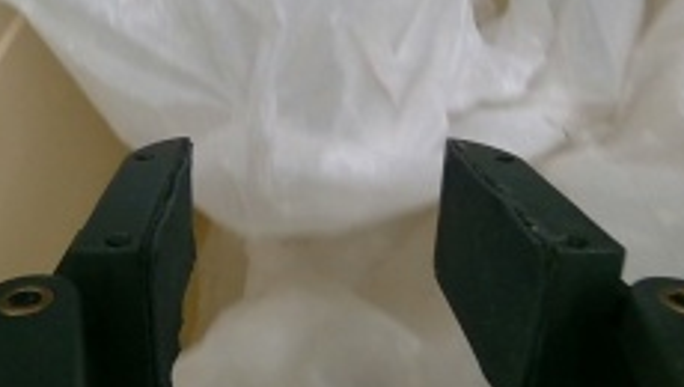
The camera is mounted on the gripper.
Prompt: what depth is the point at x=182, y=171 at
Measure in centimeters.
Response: Around 9.6 cm.

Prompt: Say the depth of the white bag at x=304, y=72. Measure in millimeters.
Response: The camera is 166 mm from the white bag at x=304, y=72.

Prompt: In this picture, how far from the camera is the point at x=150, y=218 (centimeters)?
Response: Estimated at 7.9 cm.

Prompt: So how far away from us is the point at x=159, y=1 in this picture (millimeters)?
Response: The camera is 160 mm from the point at x=159, y=1.

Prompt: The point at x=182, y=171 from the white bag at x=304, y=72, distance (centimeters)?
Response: My estimate is 7.6 cm.

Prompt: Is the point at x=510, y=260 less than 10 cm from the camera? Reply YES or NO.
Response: YES

